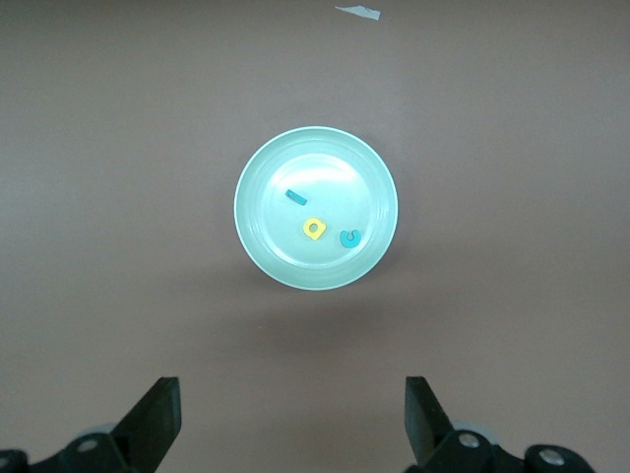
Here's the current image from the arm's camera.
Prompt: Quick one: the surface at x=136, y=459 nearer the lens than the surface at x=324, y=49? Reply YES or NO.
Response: YES

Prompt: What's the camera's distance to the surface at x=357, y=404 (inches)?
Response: 20.2 inches

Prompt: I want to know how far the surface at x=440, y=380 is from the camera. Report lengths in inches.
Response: 20.1 inches

